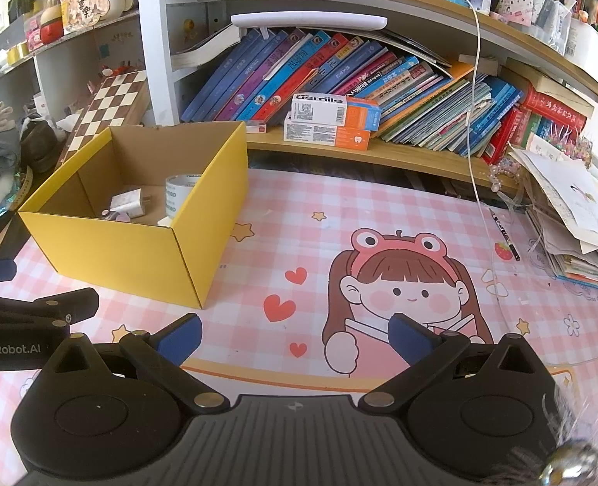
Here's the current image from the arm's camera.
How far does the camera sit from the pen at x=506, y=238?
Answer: ~396 millimeters
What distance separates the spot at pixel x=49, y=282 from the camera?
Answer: ~286 millimeters
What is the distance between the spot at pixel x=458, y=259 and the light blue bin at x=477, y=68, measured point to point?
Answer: not visible
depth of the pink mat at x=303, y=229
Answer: ~384 millimeters
